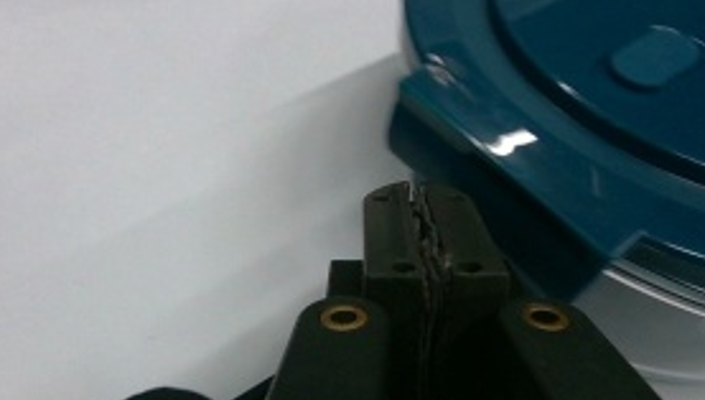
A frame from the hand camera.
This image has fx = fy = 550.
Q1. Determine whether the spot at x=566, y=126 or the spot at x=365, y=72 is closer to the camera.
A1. The spot at x=566, y=126.

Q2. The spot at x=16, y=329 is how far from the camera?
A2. 14.4cm.

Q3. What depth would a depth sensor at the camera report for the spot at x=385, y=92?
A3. 20.7cm.

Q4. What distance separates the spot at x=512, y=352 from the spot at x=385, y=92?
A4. 15.2cm.

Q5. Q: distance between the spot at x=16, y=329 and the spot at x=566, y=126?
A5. 14.2cm.

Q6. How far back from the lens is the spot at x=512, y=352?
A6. 6.7cm.

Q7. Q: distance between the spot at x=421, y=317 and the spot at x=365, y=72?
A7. 15.2cm.

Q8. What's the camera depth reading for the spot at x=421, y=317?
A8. 7.7cm.

